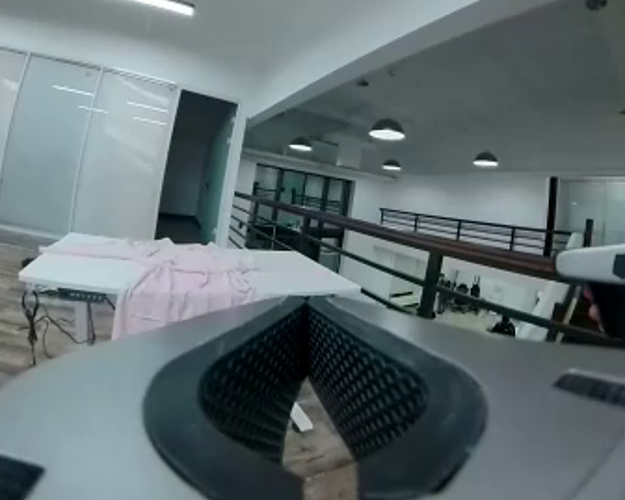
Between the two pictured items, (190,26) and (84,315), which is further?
(190,26)

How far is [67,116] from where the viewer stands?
99.52 inches

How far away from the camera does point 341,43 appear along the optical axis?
1.82m

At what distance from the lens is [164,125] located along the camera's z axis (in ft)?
10.45

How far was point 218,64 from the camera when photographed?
3.19m

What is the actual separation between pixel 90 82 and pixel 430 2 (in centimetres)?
387.0

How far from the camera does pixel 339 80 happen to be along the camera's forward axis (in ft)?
6.73

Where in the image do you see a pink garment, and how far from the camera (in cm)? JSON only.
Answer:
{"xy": [179, 287], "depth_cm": 81.7}

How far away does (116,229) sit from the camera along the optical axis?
3244 millimetres

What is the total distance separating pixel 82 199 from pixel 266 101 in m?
2.69

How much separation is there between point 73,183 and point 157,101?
152.6cm

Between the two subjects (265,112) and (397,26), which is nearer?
(397,26)

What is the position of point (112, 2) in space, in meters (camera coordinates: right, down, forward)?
(-2.666, -2.998, 2.203)

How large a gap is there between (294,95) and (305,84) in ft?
1.00

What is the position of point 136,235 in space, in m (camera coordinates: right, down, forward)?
(-2.294, -0.091, 3.384)

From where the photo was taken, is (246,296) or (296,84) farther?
(296,84)

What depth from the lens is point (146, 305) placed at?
753mm

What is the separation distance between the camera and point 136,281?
75.9 centimetres
